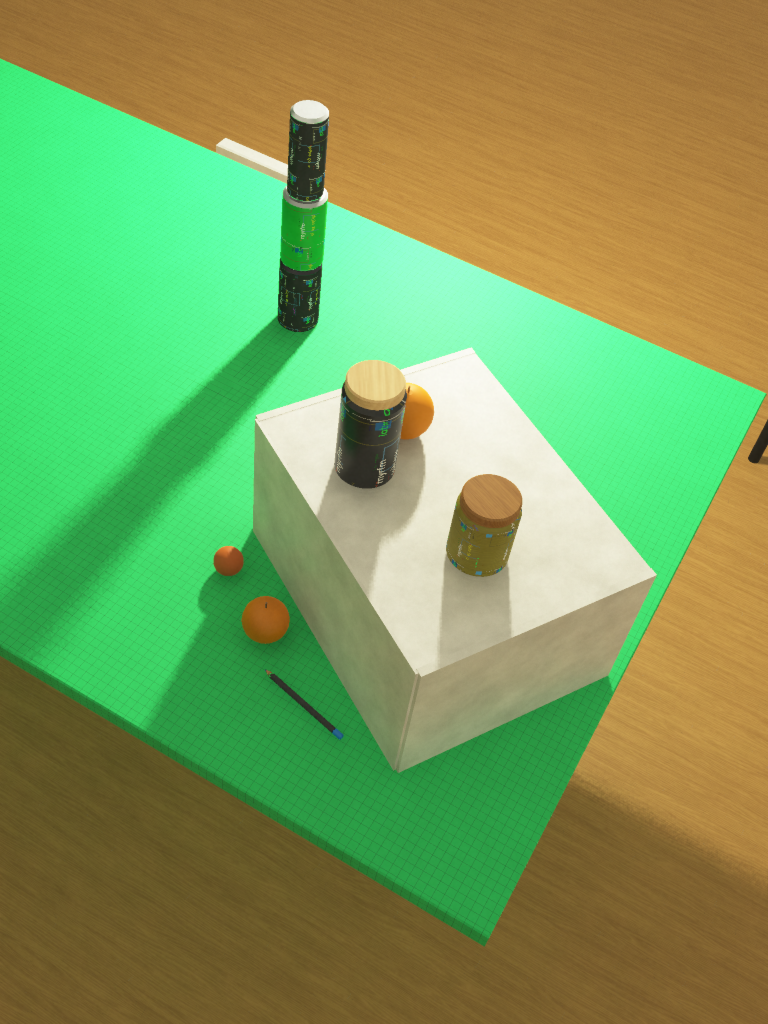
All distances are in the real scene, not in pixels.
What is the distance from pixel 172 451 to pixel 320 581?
39.0 cm

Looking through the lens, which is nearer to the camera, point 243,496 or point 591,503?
point 591,503

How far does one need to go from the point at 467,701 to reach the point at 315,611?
0.240 metres

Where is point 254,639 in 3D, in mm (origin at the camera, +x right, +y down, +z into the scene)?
(-162, 159, 1434)

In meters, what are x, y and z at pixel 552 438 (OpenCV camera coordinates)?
(0.255, -0.111, 1.738)

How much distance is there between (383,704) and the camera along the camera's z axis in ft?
4.325

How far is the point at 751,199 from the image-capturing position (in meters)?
3.554

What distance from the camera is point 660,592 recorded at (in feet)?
5.162

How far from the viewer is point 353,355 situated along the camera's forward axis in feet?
5.935

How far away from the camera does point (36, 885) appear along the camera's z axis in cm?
200.7

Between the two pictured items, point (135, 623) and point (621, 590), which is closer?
point (621, 590)

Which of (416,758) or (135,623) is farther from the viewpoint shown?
(135,623)

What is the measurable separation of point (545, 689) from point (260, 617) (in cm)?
36.1

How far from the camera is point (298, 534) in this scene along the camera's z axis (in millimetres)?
1395

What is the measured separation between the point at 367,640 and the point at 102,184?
112.8cm

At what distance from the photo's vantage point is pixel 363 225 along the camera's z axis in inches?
79.54

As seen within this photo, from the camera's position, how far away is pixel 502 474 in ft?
4.540
